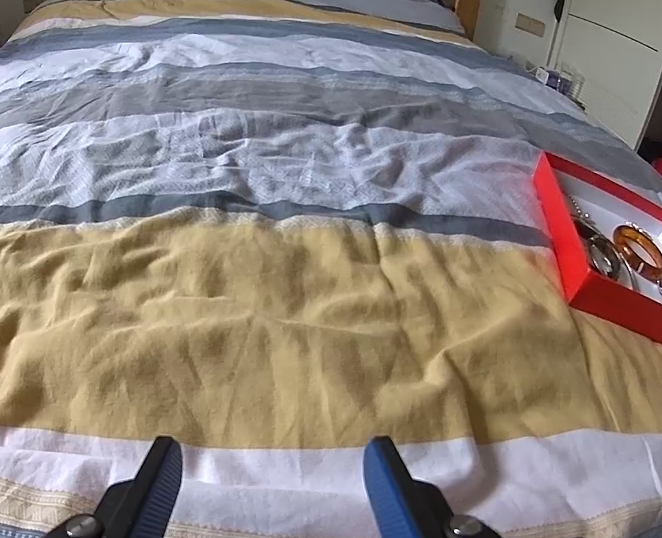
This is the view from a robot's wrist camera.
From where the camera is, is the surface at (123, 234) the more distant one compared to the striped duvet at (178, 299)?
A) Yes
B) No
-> A
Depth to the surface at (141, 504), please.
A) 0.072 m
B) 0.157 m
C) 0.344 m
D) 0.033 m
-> A
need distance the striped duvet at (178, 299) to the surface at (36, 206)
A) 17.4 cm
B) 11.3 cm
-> A
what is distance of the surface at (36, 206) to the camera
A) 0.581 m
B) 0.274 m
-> B
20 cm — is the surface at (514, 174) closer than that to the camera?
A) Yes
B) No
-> B
